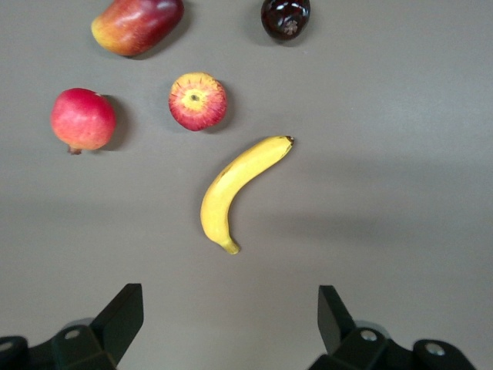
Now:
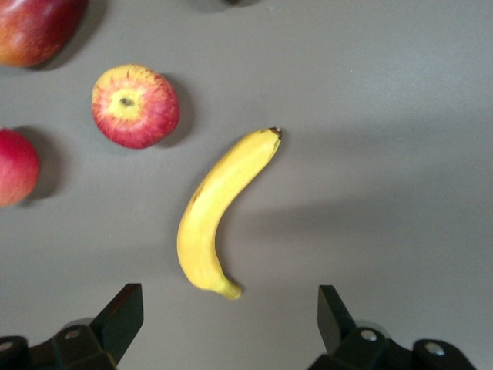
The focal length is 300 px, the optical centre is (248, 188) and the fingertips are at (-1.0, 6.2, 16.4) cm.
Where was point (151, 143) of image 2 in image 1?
[202, 129]
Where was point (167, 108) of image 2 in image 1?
[220, 107]
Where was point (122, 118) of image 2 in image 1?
[189, 108]
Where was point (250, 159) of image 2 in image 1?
[268, 154]
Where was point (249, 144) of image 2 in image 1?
[269, 144]
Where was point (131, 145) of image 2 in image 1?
[190, 127]
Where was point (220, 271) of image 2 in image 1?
[227, 231]
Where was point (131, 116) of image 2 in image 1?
[195, 107]
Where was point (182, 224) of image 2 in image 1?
[210, 190]
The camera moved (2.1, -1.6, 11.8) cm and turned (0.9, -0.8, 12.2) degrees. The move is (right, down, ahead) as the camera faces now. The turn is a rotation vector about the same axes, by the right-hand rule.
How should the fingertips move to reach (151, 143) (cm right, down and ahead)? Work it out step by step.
Same point in image 1: (202, 129)
Lens distortion: small
Without the rotation = (202, 129) rotated by (-0.9, 0.8, -12.2) degrees = (196, 145)
Disparity in x = 196 − 151 = 45 px
Pixels from centre = 196 − 248 = -52 px
Depth = (focal length × move right − pixels from centre × move ahead) ÷ disparity = (300 × 2.1 − (-52) × 11.8) ÷ 45 = (630 − (-613.6)) ÷ 45 = 1243.6 ÷ 45 = 27.6 cm
Right of the camera = (x − centre x) × depth ÷ focal length = (151 − 248) × 27.6 ÷ 300 = -8.9 cm
Down from the camera = (y − centre y) × depth ÷ focal length = (143 − 188) × 27.6 ÷ 300 = -4.1 cm
Offset = (right, down, depth) − fingertips = (-8.9, -4.1, 27.6) − (-1.0, 6.2, 16.4) = (-7.9, -10.3, 11.2) cm
Between the fingers? no
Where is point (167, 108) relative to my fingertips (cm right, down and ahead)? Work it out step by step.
Same point in image 1: (220, 107)
Lens distortion: small
Without the rotation = (220, 107) rotated by (-0.9, 0.8, -12.2) degrees = (208, 119)
Disparity in x = 208 − 167 = 41 px
Pixels from centre = 208 − 248 = -40 px
Depth = (focal length × move right − pixels from centre × move ahead) ÷ disparity = (300 × 2.1 − (-40) × 11.8) ÷ 41 = (630 − (-472)) ÷ 41 = 1102 ÷ 41 = 26.9 cm
Right of the camera = (x − centre x) × depth ÷ focal length = (167 − 248) × 26.9 ÷ 300 = -7.3 cm
Down from the camera = (y − centre y) × depth ÷ focal length = (108 − 188) × 26.9 ÷ 300 = -7.2 cm
Offset = (right, down, depth) − fingertips = (-7.3, -7.2, 26.9) − (-1.0, 6.2, 16.4) = (-6.3, -13.4, 10.5) cm
Between the fingers? no
